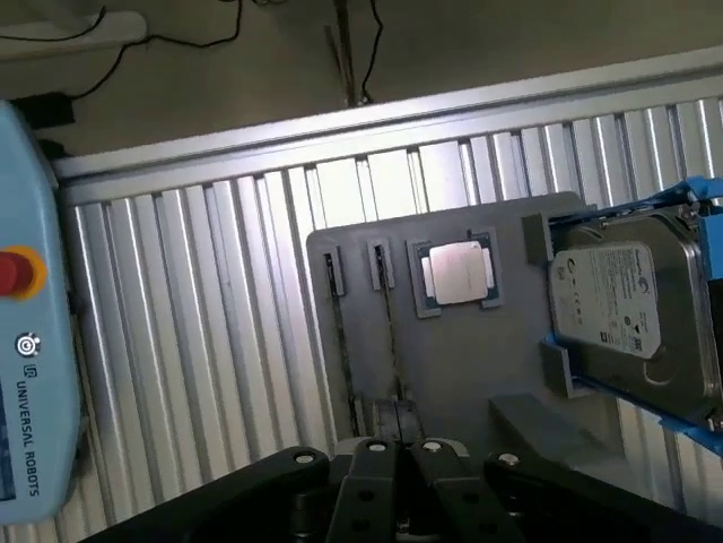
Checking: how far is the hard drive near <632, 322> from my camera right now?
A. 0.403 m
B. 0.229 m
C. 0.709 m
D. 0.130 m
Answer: B. 0.229 m
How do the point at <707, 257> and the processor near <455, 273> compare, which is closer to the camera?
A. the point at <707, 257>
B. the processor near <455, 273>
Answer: A. the point at <707, 257>
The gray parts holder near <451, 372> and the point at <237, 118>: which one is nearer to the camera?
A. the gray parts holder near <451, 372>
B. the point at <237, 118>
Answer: A. the gray parts holder near <451, 372>
